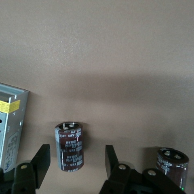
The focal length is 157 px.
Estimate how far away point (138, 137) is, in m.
0.180
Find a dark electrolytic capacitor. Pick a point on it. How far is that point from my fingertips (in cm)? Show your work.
Where the fingertips would meet: at (77, 157), depth ≈ 16.4 cm
Dark electrolytic capacitor: at (70, 146), depth ≈ 15.6 cm
Forward = object depth - fingertip depth = 15.6 - 16.4 = -0.8 cm
Right of the fingertips ≈ -0.7 cm
Down from the fingertips ≈ -1.4 cm
Total distance = √(forward² + right² + down²) = √((-0.8)² + (-0.7)² + (-1.4)²) = 1.8 cm
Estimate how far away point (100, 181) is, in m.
0.195
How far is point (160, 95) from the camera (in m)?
0.169
